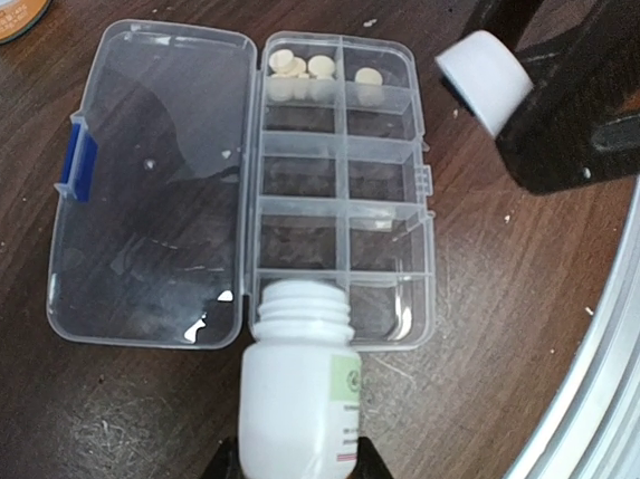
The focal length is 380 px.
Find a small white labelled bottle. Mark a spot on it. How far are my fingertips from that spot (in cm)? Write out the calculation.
Where the fingertips would meet: pixel (296, 457), depth ≈ 9.3 cm
Small white labelled bottle: pixel (298, 422), depth ≈ 7.3 cm
Ahead = object depth − fingertip depth = 7.3 − 9.3 = -2.0 cm
Right of the fingertips ≈ 0.0 cm
Down from the fingertips ≈ -2.0 cm
Straight-line distance = √(ahead² + right² + down²) = √((-2.0)² + 0.0² + (-2.0)²) = 2.8 cm
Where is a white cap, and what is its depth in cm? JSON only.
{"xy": [485, 72], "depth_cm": 5.3}
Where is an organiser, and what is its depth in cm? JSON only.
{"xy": [209, 188], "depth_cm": 14.6}
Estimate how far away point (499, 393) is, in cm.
14.0
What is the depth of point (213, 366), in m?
0.136
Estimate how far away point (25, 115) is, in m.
0.147
